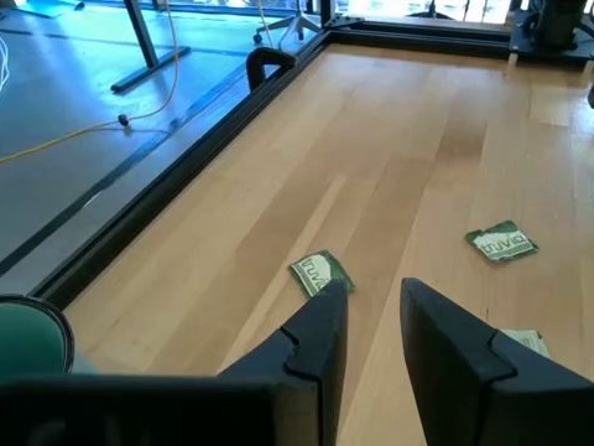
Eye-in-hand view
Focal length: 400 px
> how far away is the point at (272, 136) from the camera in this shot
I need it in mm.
501 mm
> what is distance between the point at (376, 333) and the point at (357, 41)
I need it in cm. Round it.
58 cm
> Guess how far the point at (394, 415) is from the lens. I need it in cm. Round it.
24 cm
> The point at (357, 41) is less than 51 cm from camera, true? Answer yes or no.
no
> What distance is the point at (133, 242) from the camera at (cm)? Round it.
38 cm
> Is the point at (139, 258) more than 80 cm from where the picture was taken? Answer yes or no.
no
